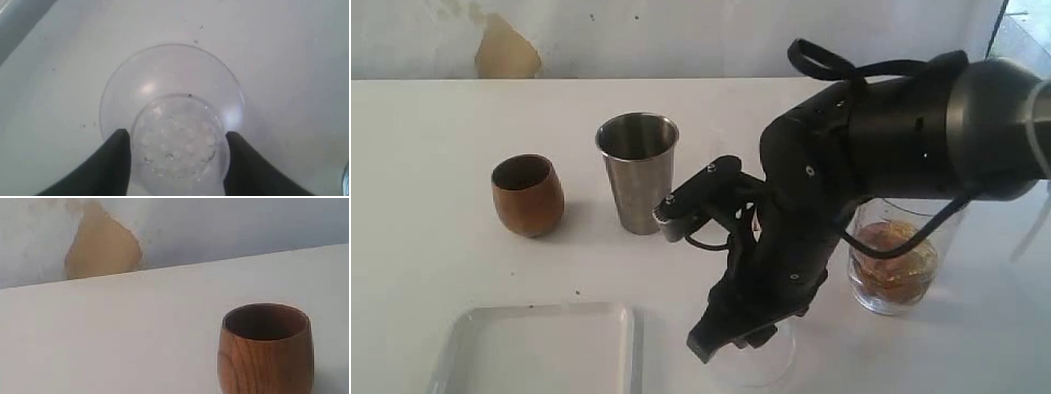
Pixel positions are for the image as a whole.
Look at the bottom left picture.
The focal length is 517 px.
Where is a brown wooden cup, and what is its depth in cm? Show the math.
Position in the image: (267, 360)
Edges: (217, 362), (313, 362)
Apparent size = 313 - 217 = 96 px
Physical size ≈ 7.1 cm
Depth = focal length · physical size / apparent size = 517 · 7.1 / 96 = 38.2 cm
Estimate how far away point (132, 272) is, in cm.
73.8
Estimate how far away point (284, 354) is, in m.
0.376
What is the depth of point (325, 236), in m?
0.765
